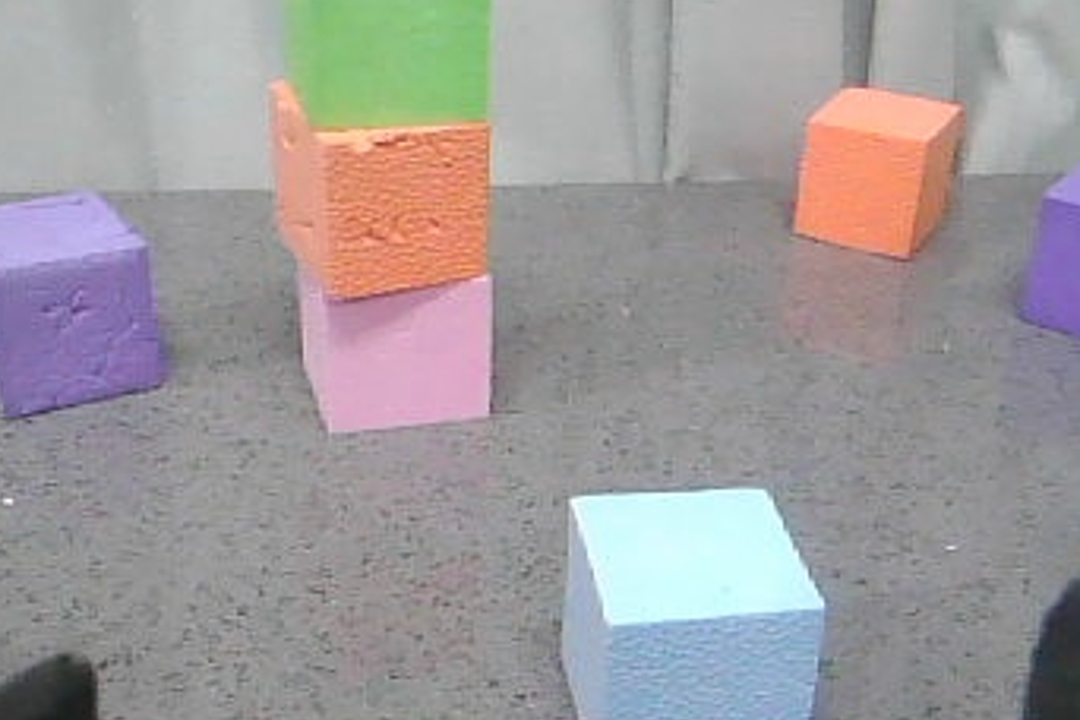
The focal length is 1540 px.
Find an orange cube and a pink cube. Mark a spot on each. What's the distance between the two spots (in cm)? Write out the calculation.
Orange cube: at (882, 150), depth ≈ 72.6 cm
Pink cube: at (393, 361), depth ≈ 56.9 cm
Gap across the image ≈ 23.3 cm
Depth gap = 72.6 - 56.9 = 15.7 cm
Straight-line distance = √(gap across the image² + depth gap²) = √(23.3² + 15.7²) = 28.1 cm
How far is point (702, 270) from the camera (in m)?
0.73
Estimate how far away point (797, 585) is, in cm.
41.2
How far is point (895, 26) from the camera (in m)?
0.79
